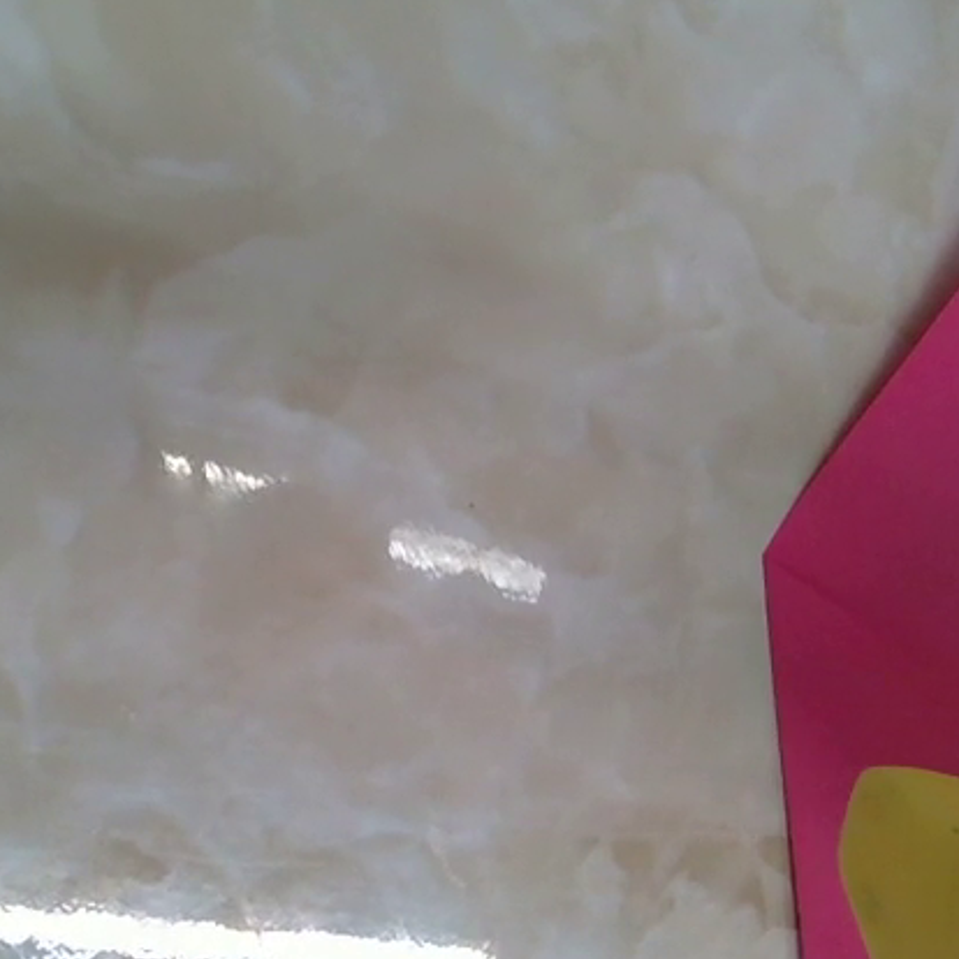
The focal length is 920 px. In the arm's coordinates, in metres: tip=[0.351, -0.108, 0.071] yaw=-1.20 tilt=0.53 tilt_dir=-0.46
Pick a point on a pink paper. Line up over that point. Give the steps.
Pink paper: pixel (955, 566)
Going straight down, the gripper lands at: (251, 653)
Gap right in the picture ≈ 0.151 m
Gap up in the picture ≈ 0.005 m
Picture right, in the arm's axes = (cos(yaw), sin(yaw)) = (cos(-1.20), sin(-1.20)) = (0.362, -0.932)
Picture up, in the arm's axes = (-sin(yaw), cos(yaw)) = (0.932, 0.362)
Move = gap right × picture right + gap up × picture up = 0.151 × (0.362, -0.932) + 0.005 × (0.932, 0.362) = (0.059, -0.139) m
Goal = tip + move = (0.351, -0.108) + (0.059, -0.139) = (0.410, -0.247) m
Distance to move = √(0.059² + (-0.139)²) = 0.151 m
Lined up already (within 0.02 m)? 0.151 ≥ 0.02, so no
